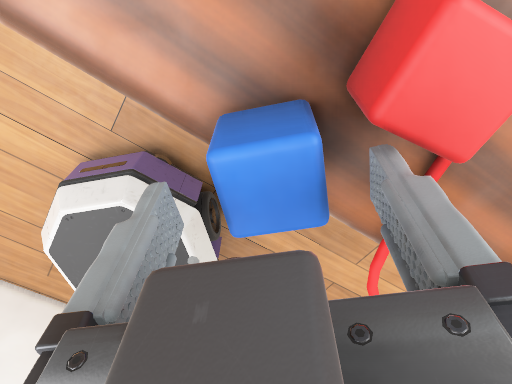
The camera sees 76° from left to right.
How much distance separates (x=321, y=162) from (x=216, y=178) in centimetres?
4.5

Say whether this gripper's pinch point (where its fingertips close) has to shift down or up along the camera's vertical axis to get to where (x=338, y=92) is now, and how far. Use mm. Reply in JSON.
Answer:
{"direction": "up", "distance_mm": 50}

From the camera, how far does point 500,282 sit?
7.6cm

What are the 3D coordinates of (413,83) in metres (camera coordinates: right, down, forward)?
(0.056, -0.039, 0.117)

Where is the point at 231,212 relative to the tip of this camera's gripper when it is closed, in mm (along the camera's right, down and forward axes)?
(-18, 11, -7)

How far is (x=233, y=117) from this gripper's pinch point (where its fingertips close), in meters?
0.04

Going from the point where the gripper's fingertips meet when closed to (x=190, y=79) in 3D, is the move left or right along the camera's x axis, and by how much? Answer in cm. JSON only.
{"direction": "left", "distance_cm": 4.0}

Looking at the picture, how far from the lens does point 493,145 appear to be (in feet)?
0.60

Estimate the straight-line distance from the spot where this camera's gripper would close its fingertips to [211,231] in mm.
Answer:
856

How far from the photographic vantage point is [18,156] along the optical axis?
3.417 feet

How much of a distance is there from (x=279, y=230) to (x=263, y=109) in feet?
0.20

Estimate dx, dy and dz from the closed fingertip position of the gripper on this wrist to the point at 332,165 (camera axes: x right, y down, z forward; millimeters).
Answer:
(39, -14, 34)

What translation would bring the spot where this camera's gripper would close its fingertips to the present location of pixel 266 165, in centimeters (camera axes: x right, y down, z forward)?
(-0.2, -1.0, -2.2)

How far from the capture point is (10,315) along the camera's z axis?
1.31 metres

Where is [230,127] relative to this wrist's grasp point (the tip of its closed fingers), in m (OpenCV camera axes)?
(-0.018, -0.029, -0.004)

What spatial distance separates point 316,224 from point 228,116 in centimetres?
7.0

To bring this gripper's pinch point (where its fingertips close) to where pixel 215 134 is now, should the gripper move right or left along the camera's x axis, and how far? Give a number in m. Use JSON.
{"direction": "left", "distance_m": 0.025}

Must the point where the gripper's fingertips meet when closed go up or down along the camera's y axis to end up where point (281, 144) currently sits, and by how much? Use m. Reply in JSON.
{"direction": "up", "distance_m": 0.018}

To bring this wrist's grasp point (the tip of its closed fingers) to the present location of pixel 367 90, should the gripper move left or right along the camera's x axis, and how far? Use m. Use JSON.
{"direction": "right", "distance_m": 0.040}

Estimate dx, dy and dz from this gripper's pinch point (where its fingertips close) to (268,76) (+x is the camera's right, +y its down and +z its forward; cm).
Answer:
(0.0, -5.7, 0.7)
